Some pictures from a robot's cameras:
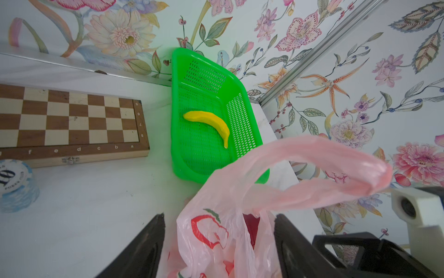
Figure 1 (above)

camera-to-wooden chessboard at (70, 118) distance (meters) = 0.264
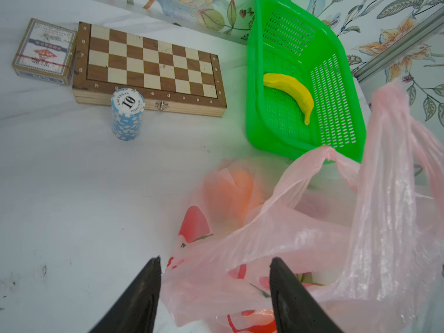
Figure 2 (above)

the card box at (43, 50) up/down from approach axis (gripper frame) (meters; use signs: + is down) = -0.091
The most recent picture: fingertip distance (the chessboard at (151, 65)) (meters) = 0.326
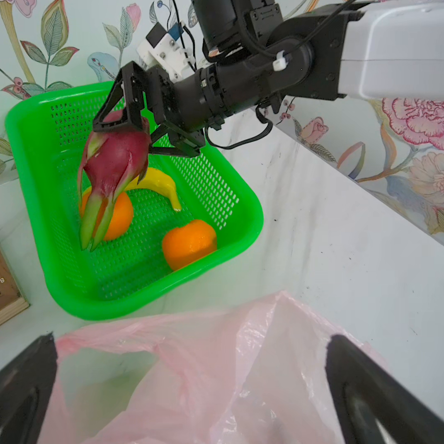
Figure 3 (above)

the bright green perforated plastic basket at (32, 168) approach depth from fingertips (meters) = 0.300
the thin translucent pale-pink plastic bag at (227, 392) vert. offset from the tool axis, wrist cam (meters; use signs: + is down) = +0.078
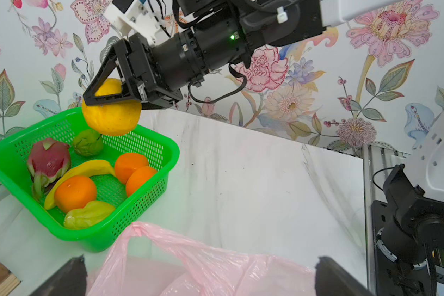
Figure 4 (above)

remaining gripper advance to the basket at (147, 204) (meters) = 0.307
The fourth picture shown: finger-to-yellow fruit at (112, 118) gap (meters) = 0.242
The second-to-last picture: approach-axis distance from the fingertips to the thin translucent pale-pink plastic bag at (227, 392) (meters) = 0.033
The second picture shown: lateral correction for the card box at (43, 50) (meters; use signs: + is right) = -0.240
